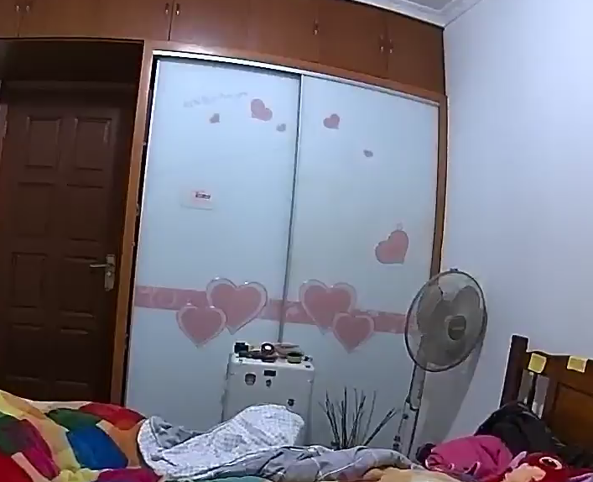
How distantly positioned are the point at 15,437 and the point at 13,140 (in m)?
2.387

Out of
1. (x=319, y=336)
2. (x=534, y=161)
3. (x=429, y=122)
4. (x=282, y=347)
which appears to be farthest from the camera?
(x=429, y=122)

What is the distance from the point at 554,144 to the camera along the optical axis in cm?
182.7

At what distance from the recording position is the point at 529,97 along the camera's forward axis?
1.990 m

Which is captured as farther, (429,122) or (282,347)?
(429,122)

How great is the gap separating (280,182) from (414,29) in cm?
122.3

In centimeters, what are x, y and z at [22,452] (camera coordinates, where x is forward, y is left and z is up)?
(86.3, 54.3, -41.5)

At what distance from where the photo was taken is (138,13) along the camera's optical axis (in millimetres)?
2319

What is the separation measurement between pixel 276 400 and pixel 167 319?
653 mm

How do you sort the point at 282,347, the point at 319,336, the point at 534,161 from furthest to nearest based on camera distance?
the point at 319,336
the point at 282,347
the point at 534,161

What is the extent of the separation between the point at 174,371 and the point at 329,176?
1208 millimetres

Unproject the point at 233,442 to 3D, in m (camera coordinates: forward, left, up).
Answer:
(1.201, 0.147, -0.494)

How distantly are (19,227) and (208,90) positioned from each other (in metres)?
1.376

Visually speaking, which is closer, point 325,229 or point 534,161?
point 534,161

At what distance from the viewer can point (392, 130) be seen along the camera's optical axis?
2.650 m

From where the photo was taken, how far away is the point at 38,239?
2736 mm

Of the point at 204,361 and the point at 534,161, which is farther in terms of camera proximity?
the point at 204,361

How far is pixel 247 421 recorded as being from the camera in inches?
50.27

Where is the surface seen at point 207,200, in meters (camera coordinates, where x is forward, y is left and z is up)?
(2.408, 0.412, 0.195)

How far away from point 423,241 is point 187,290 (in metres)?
1.232

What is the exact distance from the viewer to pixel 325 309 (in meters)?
2.505

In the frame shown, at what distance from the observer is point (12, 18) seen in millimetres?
2154

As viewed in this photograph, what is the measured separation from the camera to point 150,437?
119.8cm
